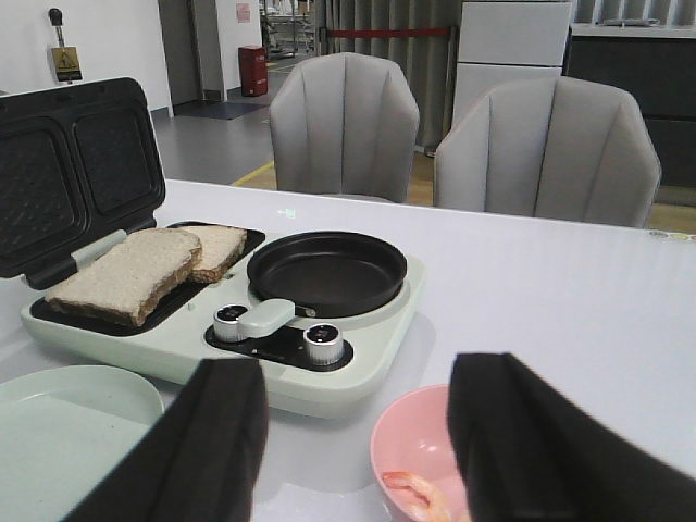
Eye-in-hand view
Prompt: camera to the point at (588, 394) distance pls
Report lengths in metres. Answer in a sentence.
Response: The depth of the point at (588, 394) is 0.487 metres.

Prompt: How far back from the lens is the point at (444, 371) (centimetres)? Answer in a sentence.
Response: From the viewpoint of this photo, the point at (444, 371) is 51.5 centimetres away.

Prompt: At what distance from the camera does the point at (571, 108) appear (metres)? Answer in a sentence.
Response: The z-distance from the camera to the point at (571, 108) is 1.239 metres.

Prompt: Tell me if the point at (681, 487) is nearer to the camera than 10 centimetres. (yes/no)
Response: Yes

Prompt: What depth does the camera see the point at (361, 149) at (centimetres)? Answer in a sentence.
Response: Relative to the camera, the point at (361, 149) sits at a depth of 181.0 centimetres.

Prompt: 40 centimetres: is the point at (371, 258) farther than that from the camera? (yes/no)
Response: Yes

